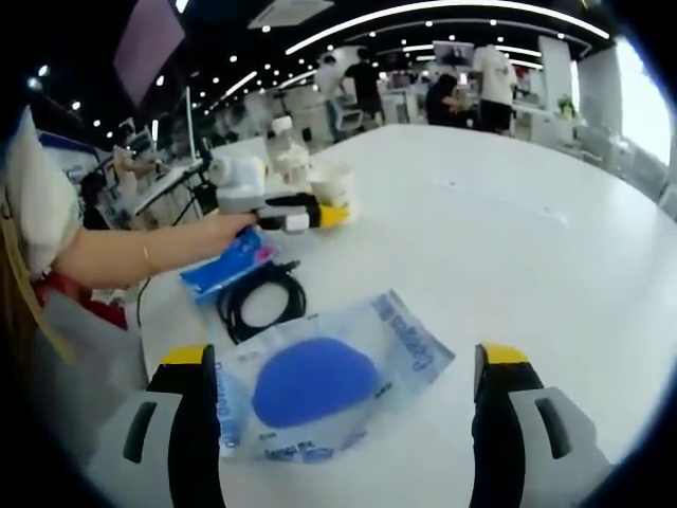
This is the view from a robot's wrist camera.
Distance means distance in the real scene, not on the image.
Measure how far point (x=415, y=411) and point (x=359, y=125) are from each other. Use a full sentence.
The distance separating point (x=415, y=411) and point (x=359, y=125) is roughly 123.5 inches.

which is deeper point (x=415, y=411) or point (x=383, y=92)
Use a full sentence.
Between point (x=415, y=411) and point (x=383, y=92), the object deeper in the scene is point (x=383, y=92).

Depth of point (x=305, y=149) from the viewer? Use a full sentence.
Point (x=305, y=149) sits 13.9 inches from the camera.

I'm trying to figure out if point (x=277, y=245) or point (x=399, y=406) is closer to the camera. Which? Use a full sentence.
Weighing point (x=277, y=245) against point (x=399, y=406) for camera distance, the nearer is point (x=399, y=406).

